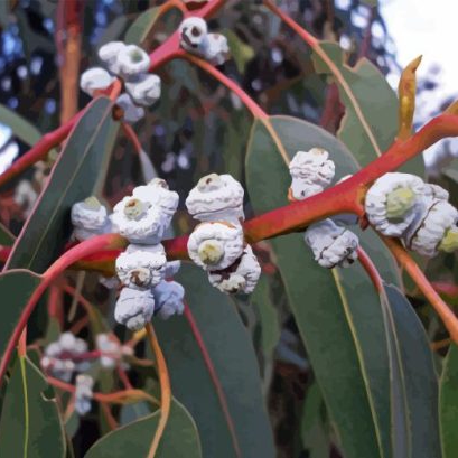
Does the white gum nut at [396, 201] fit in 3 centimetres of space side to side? yes
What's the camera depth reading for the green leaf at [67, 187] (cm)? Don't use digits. forty-two centimetres
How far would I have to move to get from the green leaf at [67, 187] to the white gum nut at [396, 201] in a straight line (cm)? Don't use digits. thirteen centimetres
